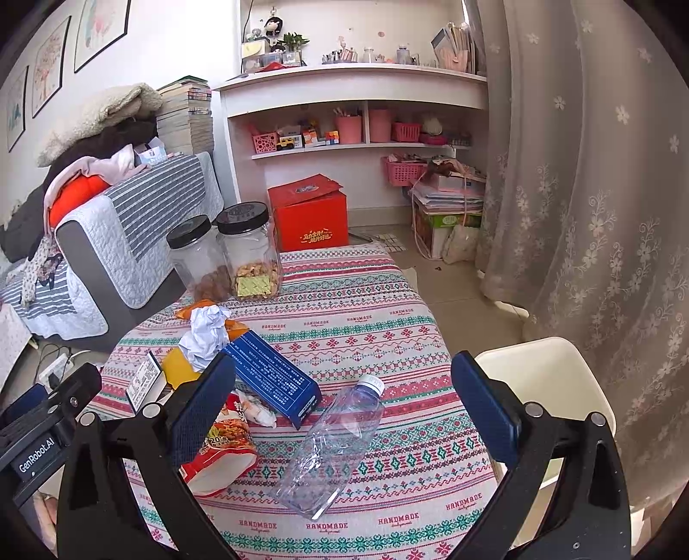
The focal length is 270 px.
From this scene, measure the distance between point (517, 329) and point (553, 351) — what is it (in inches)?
15.72

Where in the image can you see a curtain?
(594,194)

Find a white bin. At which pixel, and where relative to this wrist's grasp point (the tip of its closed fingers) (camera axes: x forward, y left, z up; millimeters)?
(547, 384), offset (236, -379, -156)

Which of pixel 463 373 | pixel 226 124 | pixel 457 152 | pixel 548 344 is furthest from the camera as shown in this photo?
pixel 457 152

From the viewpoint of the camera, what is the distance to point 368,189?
1.27 metres

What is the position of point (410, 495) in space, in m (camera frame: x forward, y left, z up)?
(0.203, -0.067, -0.221)

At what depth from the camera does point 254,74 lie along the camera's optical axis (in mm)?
558

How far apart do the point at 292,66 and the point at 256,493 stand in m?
1.04

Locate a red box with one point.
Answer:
[310, 218]

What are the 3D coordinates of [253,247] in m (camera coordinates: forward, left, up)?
(0.418, 0.152, 0.056)

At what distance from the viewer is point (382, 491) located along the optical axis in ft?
0.69

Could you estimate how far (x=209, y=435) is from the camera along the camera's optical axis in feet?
0.64

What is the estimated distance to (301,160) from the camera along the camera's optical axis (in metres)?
1.15

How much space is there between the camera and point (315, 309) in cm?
45.5

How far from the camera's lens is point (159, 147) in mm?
699

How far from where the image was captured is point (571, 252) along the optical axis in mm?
410

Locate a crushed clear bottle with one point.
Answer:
(332, 440)

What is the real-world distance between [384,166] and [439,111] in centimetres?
37.9

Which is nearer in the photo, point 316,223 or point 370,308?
point 370,308

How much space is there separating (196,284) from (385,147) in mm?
1061

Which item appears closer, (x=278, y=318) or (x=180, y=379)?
(x=180, y=379)
